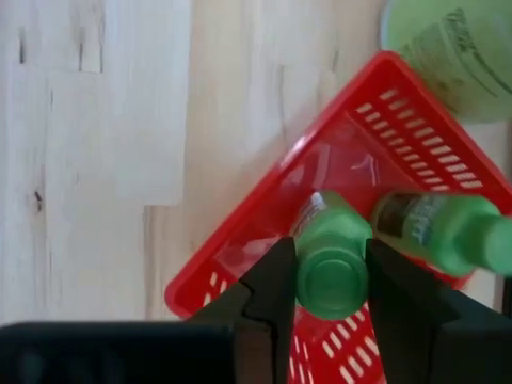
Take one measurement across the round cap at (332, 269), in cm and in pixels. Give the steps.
Physical size ≈ 2.3 cm
Edges: (332, 236), (332, 319)
Apparent size = 319 - 236 = 83 px
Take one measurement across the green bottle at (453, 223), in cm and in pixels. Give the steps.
Physical size ≈ 3.4 cm
Edges: (450, 274), (455, 195)
Apparent size = √((455 - 450)² + (274 - 195)²) = 79 px
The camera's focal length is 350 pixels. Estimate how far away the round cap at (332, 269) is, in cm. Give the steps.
Distance from the camera = focal length × physical size / apparent size = 350 × 2.3 / 83 = 9.7 cm
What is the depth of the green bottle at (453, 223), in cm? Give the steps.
Distance from the camera = focal length × physical size / apparent size = 350 × 3.4 / 79 = 15.1 cm
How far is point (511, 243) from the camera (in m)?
0.127
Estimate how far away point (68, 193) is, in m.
0.183
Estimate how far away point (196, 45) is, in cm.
19.4
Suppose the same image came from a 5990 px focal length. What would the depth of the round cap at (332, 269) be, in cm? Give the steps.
Distance from the camera = focal length × physical size / apparent size = 5990 × 2.3 / 83 = 166.0 cm
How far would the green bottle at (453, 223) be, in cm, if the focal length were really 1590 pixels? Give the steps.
Distance from the camera = focal length × physical size / apparent size = 1590 × 3.4 / 79 = 68.4 cm
